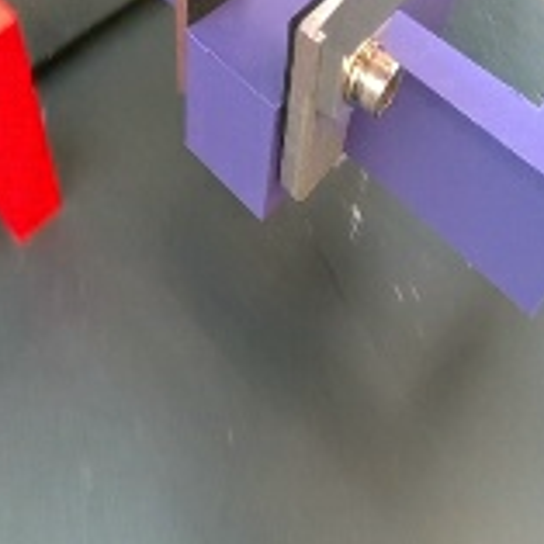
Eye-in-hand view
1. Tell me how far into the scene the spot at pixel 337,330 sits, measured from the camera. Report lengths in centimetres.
I'd say 19.7 centimetres.
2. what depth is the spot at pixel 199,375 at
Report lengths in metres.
Estimated at 0.183 metres.
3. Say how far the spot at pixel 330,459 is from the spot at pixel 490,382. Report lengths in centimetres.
Roughly 6.1 centimetres.
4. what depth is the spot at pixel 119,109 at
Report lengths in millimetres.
Depth: 237 millimetres.
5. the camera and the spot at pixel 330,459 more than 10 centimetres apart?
yes
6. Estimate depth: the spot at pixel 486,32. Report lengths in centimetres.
Approximately 23.5 centimetres.
